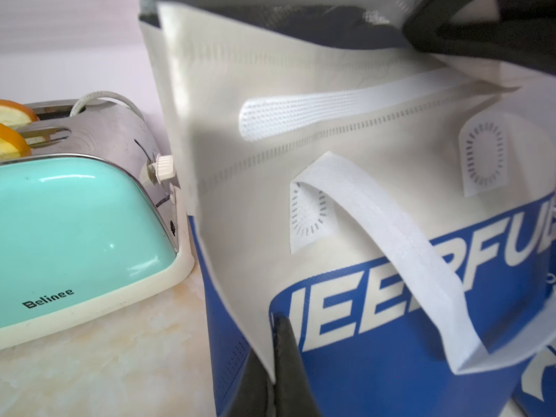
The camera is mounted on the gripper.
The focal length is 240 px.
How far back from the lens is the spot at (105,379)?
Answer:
24.1 centimeters
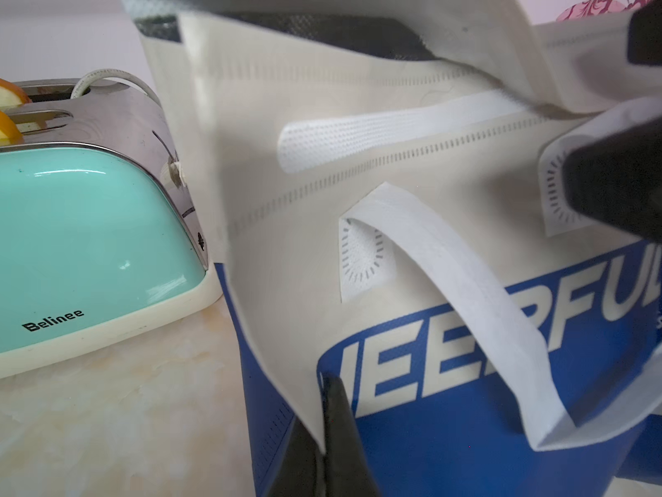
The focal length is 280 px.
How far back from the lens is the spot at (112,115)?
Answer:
21.7 centimeters
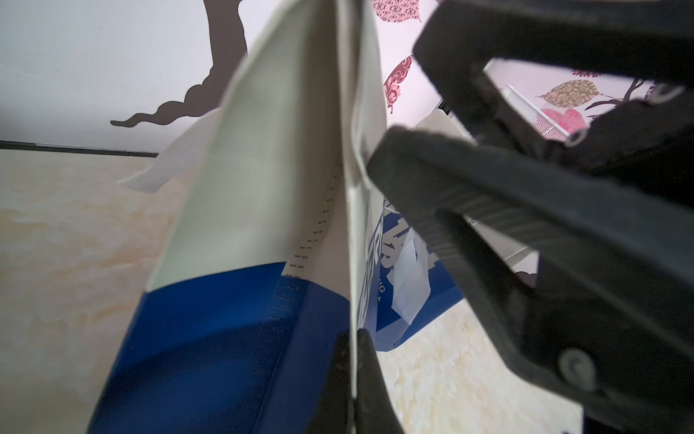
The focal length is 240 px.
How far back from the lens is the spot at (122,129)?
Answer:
35.2 centimeters
